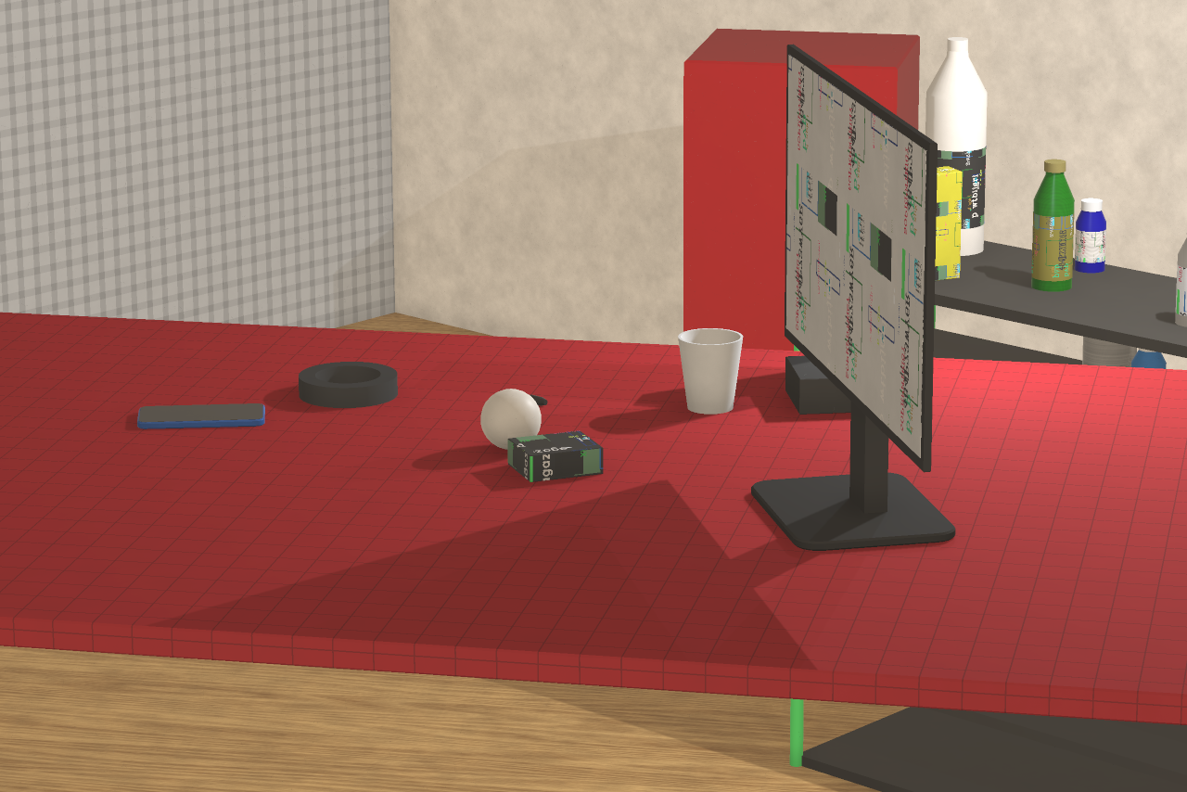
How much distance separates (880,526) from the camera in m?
3.855

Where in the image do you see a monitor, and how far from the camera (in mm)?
(860, 307), 3826 mm

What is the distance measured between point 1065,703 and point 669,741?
2.344 metres

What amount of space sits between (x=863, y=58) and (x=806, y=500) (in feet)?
8.704

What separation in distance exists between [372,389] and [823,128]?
691 mm

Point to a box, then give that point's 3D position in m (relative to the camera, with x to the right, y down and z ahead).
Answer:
(555, 456), at (-0.040, 0.065, 4.043)

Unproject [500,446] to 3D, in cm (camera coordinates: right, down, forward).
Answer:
(-10.2, 5.5, 414.4)

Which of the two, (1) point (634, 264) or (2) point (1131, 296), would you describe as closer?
(2) point (1131, 296)

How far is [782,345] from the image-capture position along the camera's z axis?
6589 millimetres

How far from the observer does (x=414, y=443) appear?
4182 millimetres

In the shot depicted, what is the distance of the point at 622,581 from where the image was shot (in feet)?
12.205

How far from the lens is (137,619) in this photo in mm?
3621

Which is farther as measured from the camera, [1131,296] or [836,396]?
[1131,296]

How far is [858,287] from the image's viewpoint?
3828 mm

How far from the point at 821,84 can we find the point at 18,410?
103.5 centimetres

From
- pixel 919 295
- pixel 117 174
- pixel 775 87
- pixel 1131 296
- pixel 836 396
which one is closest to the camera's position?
pixel 919 295

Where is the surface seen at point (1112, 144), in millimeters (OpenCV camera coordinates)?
(938, -455, 6838)

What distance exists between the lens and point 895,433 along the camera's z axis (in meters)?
3.729

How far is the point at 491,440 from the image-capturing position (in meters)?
4.142
